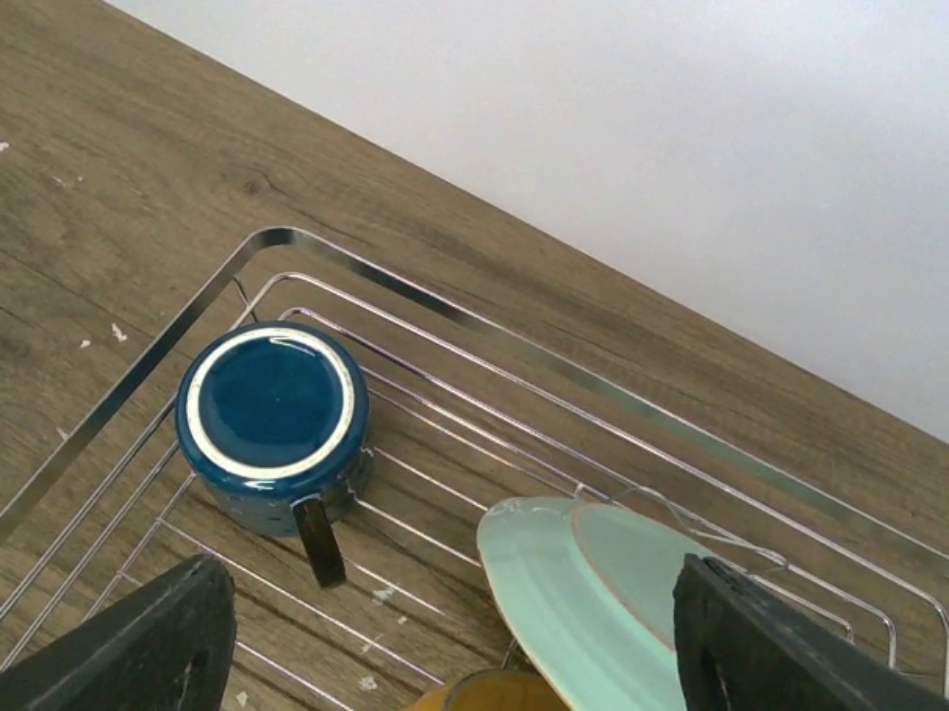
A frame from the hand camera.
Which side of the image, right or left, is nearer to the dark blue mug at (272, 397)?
left
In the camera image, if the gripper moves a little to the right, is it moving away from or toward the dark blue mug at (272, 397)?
away from
